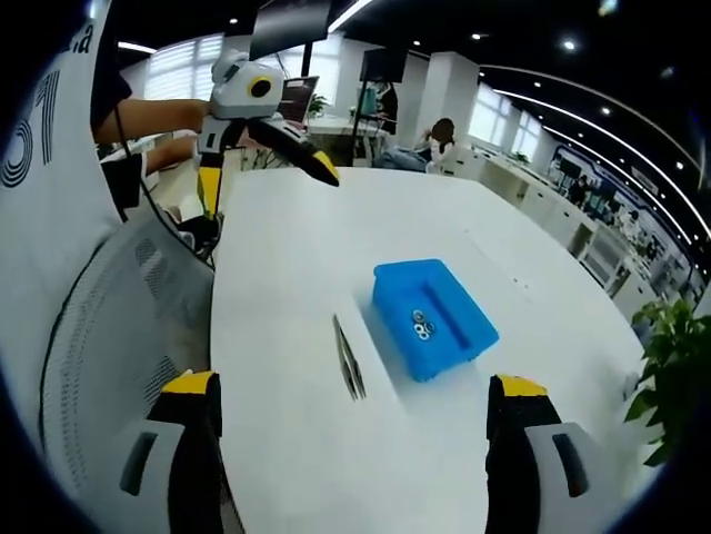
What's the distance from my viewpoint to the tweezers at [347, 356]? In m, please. That's 0.276 m.
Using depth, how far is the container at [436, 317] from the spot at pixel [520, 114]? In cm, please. It's about 674.0 cm.
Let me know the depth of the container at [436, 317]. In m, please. Roughly 0.342 m from the viewpoint.
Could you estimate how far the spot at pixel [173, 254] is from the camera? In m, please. Somewhere near 0.260 m.
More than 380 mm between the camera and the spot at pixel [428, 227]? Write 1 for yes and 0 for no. 1
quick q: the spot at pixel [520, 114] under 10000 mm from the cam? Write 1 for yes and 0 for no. 1
